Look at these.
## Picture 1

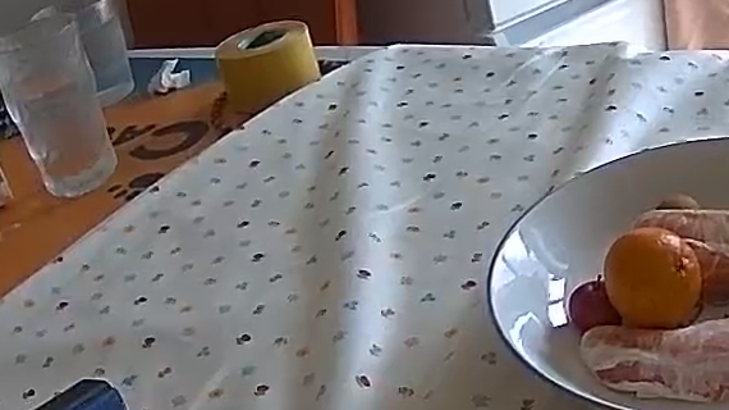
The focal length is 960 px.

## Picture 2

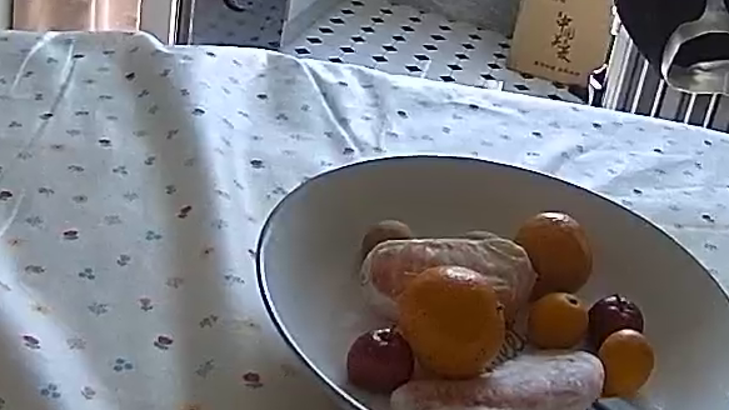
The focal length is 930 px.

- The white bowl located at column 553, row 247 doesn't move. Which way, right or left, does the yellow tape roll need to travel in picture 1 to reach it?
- Right
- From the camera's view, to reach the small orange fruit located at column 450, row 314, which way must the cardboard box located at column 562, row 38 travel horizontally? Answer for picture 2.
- Left
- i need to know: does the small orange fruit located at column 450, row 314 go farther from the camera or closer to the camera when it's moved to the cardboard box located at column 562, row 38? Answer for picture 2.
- Farther
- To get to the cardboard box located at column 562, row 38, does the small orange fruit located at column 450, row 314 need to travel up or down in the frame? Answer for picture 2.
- Up
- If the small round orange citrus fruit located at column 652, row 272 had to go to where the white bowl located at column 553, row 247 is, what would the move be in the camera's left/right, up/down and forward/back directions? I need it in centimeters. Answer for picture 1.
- Left 3.4 cm, up 0.5 cm and forward 6.3 cm
